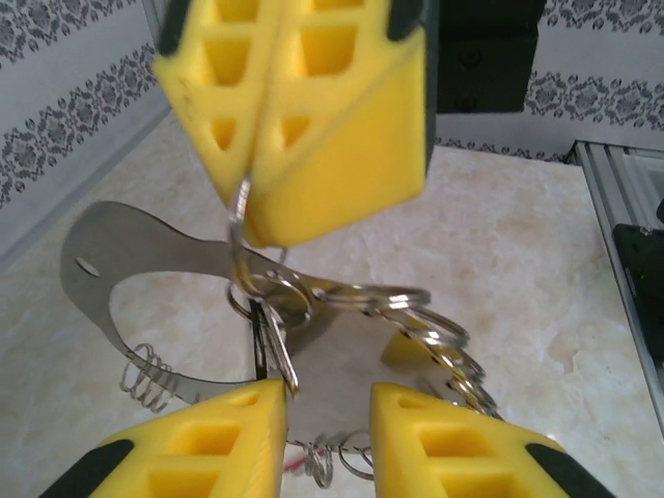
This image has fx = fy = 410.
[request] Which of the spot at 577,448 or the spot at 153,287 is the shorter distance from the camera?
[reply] The closer one is the spot at 577,448.
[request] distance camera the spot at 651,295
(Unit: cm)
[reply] About 44.1 centimeters from the camera.
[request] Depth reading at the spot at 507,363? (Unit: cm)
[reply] That's 39.8 centimeters.
